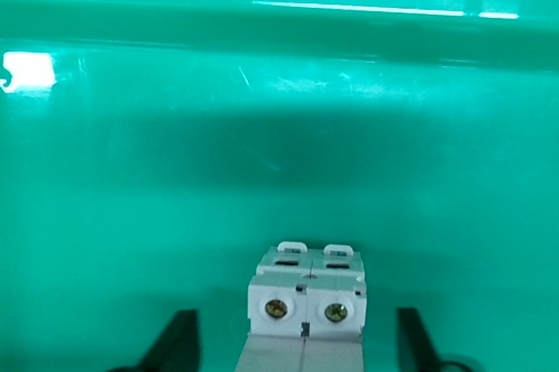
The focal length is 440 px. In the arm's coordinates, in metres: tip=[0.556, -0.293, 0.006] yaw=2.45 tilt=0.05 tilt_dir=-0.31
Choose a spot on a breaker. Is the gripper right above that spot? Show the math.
Breaker: at (304, 344)
Spot straight below the gripper: (297, 324)
Error right in the image ~ 0.007 m
Error up in the image ~ 0.009 m (measured parallel to the ground, though from here the point appears below the landing spot)
Image right, in the arm's axes = (cos(yaw), sin(yaw)) = (cos(2.45), sin(2.45)) = (-0.770, 0.638)
Image up, in the arm's axes = (-sin(yaw), cos(yaw)) = (-0.638, -0.770)
Move = error right * image right + error up * image up = 0.007 * (-0.770, 0.638) + 0.009 * (-0.638, -0.770) = (-0.011, -0.002) m
Goal = tip + move = (0.556, -0.293) + (-0.011, -0.002) = (0.545, -0.295) m
Distance to move = sqrt((-0.011)**2 + (-0.002)**2) = 0.011 m
Lined up (within 0.02 m)? 0.011 < 0.02, so yes
